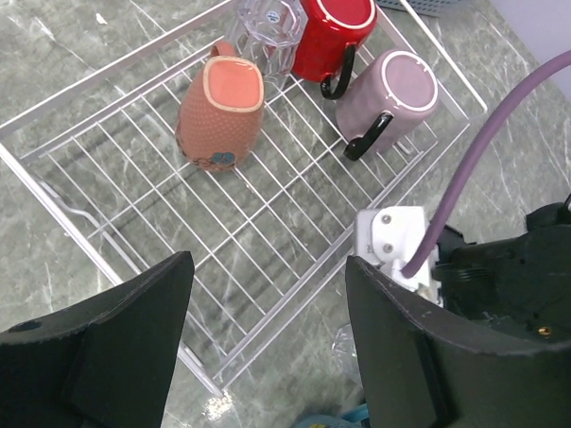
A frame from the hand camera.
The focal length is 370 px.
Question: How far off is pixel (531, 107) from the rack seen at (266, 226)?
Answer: ~54.0 centimetres

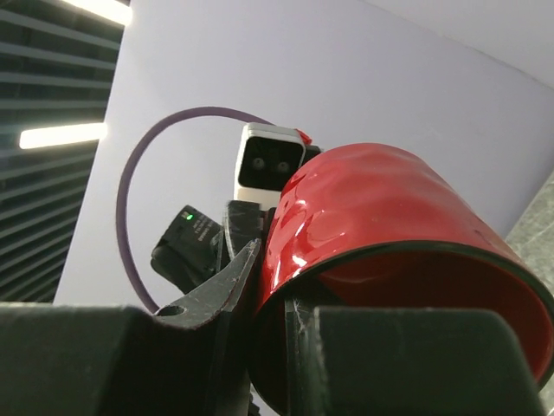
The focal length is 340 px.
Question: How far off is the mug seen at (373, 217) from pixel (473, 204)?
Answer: ~70.3 centimetres

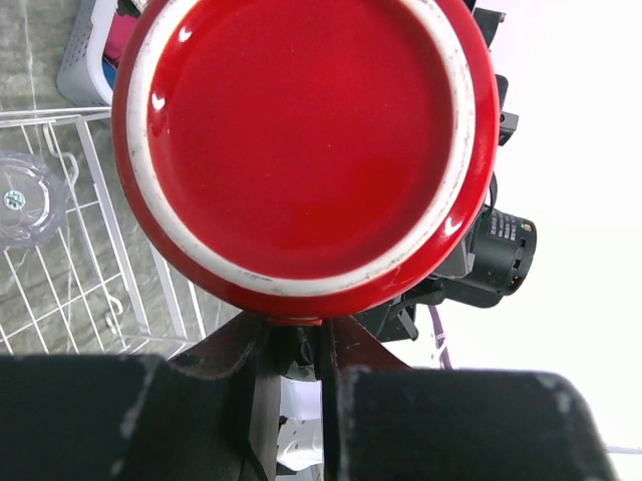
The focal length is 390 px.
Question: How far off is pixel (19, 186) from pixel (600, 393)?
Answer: ~96.0 centimetres

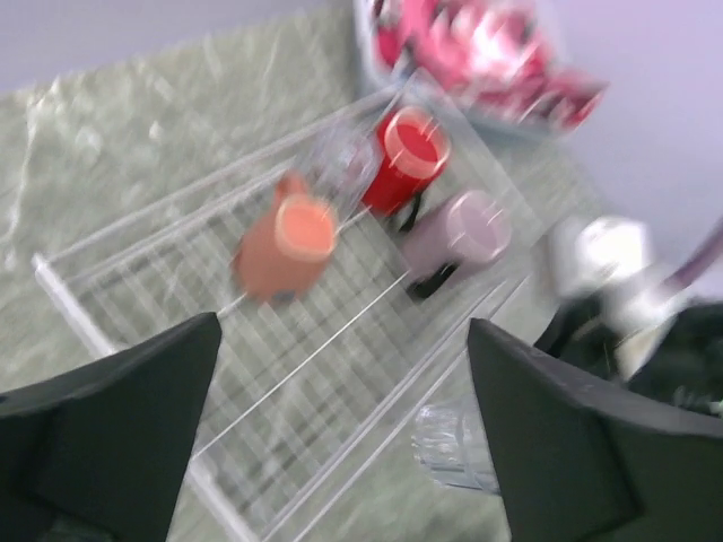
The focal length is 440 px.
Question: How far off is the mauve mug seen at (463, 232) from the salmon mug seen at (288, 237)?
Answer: ~19.0 centimetres

